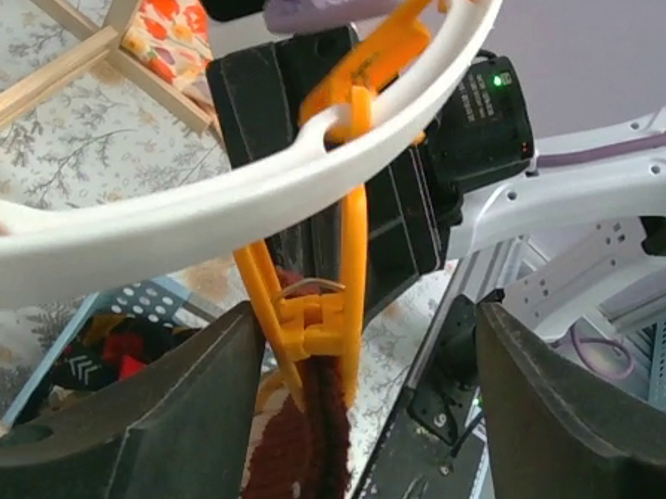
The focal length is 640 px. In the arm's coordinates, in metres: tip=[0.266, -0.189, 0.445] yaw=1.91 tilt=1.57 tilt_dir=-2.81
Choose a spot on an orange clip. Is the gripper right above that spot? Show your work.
Orange clip: at (318, 310)
Going straight down, the gripper lands: below the picture
Gap right in the picture ≈ -0.013 m
Gap up in the picture ≈ -0.005 m, ignoring height (the point only appears above the landing spot because of the viewpoint)
Picture right, in the arm's axes = (cos(yaw), sin(yaw)) = (cos(1.91), sin(1.91)) = (-0.333, 0.943)
Picture up, in the arm's axes = (-sin(yaw), cos(yaw)) = (-0.943, -0.333)
Move = gap right × picture right + gap up × picture up = -0.013 × (-0.333, 0.943) + (-0.005) × (-0.943, -0.333) = (0.009, -0.011) m
New position = tip + move = (0.266, -0.189) + (0.009, -0.011) = (0.275, -0.200) m
Distance to move = √(0.009² + (-0.011)²) = 0.014 m
Lined up (within 0.02 m)? 0.014 < 0.02, so yes
